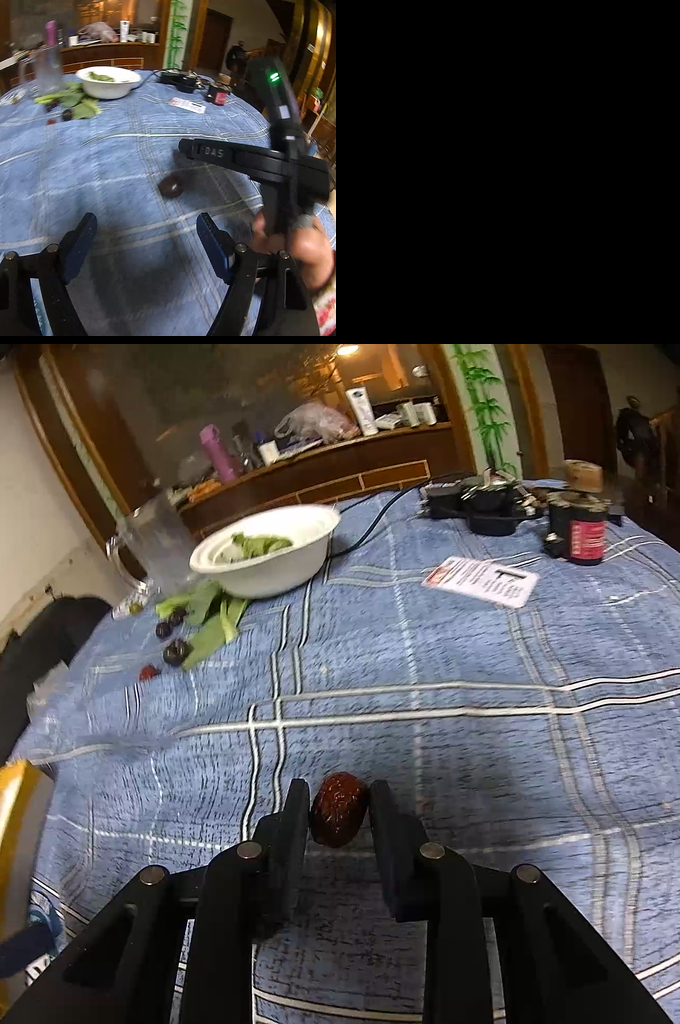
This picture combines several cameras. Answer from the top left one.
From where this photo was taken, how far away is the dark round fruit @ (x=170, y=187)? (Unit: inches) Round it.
7 inches
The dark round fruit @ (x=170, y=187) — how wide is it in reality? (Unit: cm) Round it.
3 centimetres
